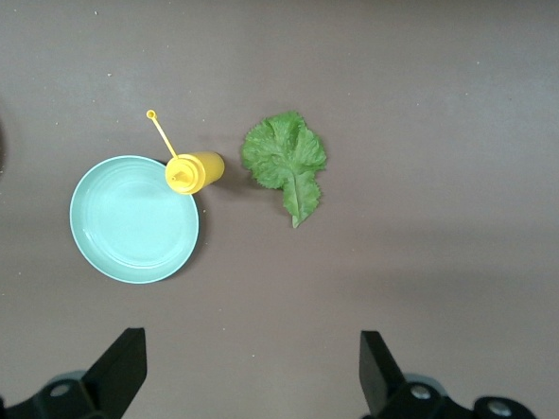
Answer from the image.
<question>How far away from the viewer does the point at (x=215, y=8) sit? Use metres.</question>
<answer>Estimated at 0.522 metres.</answer>
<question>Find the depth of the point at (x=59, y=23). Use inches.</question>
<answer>It's about 21.0 inches away.</answer>
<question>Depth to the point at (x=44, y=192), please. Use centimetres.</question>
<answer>It's roughly 57.7 centimetres from the lens.</answer>
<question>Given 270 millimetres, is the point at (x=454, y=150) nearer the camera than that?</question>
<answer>nope</answer>
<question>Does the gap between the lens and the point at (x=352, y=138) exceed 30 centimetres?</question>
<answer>yep</answer>
